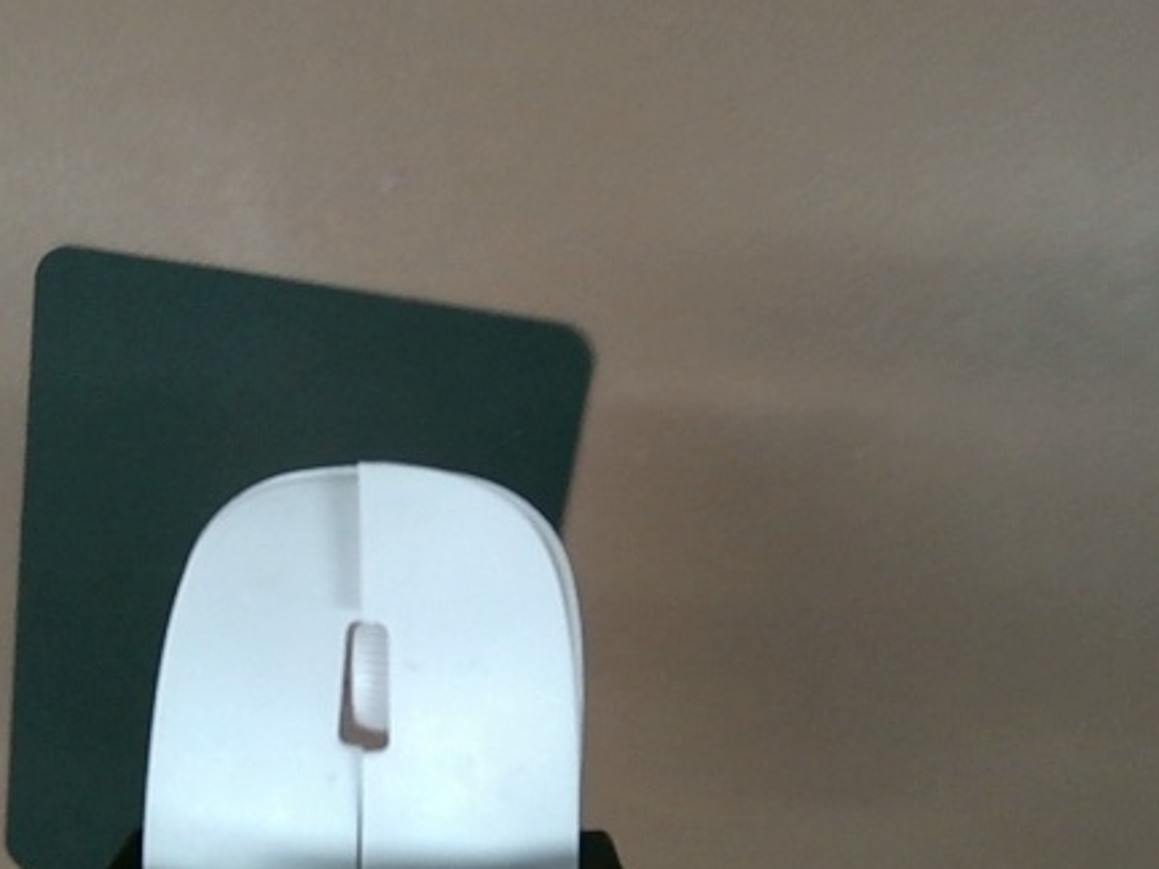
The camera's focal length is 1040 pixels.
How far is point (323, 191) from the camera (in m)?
0.29
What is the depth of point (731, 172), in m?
0.28
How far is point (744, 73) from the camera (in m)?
0.27
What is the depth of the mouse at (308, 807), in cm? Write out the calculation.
Physical size ≈ 5.6 cm
Opposite edges: (146, 807), (578, 807)
Size in the image = 578 - 146 = 432 px
Distance = focal length * physical size / size in the image = 1040 * 5.6 / 432 = 13.5 cm
